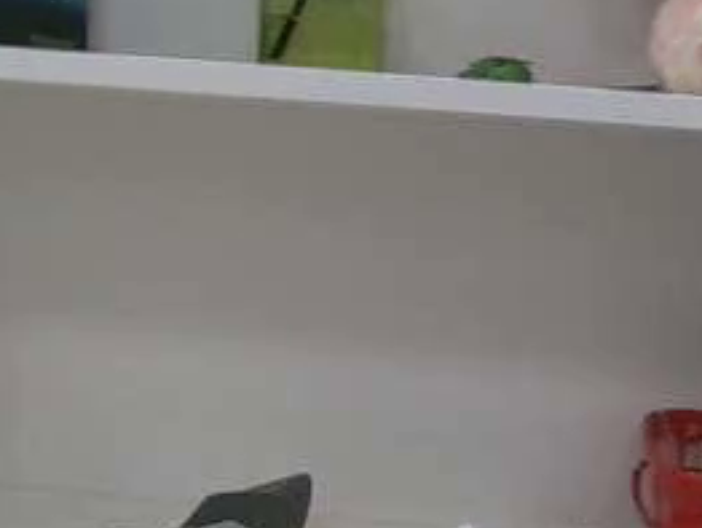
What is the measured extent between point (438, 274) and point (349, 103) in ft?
1.276

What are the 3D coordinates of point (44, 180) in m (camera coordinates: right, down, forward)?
(-0.237, -0.066, 0.871)

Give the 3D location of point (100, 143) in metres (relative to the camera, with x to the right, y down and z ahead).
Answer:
(-0.192, -0.094, 0.859)

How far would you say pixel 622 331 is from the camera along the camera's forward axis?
2.613ft

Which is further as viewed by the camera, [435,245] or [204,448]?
[204,448]

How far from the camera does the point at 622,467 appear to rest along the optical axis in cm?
80.8

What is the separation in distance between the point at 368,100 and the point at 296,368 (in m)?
0.371

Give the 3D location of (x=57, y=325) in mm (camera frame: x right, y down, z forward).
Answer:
(-230, 49, 884)

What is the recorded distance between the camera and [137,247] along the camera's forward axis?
2.832ft

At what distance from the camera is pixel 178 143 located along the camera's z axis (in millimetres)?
846

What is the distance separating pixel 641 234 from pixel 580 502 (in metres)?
0.217

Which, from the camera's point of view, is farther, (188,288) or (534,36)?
(188,288)

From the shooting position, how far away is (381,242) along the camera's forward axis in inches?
32.47

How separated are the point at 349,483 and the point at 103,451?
0.202 metres

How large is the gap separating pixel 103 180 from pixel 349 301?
215mm

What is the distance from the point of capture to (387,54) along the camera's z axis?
80.7cm

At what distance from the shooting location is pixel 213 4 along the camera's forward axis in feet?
2.712

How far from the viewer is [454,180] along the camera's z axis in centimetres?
80.8

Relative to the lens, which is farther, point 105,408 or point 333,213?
point 105,408

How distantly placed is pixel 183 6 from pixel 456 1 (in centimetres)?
20.9

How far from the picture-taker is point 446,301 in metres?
0.820
